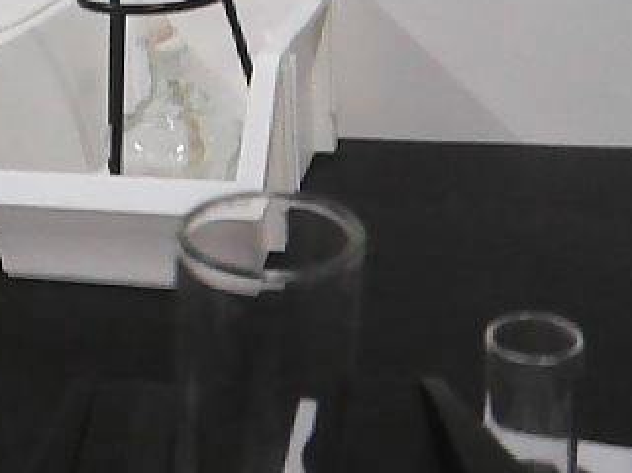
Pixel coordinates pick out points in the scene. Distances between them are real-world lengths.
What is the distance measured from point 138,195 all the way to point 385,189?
7.26 inches

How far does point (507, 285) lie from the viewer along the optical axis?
468 mm

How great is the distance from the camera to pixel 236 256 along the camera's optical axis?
108mm

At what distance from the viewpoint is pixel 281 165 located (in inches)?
18.26

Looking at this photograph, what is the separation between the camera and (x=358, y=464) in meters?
0.097

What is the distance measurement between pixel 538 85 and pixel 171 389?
21.42 inches

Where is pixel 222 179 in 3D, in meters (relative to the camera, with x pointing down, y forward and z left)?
(-0.031, 0.526, 0.051)

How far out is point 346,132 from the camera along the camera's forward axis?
25.50 inches

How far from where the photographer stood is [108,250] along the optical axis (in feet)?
1.519

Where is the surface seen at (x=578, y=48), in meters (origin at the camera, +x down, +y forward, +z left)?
(-0.115, 0.600, -0.158)

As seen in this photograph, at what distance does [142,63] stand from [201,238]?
16.18 inches

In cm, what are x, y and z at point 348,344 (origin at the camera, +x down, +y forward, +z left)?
(1.2, 11.0, -0.4)

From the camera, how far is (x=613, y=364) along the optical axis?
41.2 centimetres

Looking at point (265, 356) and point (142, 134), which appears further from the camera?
point (142, 134)

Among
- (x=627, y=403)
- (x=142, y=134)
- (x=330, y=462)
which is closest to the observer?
(x=330, y=462)

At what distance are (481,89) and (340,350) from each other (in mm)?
533

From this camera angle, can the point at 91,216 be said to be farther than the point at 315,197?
No

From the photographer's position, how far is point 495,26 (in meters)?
0.603

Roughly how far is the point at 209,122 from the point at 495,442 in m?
0.446

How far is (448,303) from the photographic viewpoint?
454mm

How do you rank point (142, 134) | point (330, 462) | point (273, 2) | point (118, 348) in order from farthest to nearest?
point (273, 2), point (142, 134), point (118, 348), point (330, 462)

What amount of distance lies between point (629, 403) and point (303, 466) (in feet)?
1.026

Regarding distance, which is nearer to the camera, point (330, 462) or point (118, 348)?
point (330, 462)
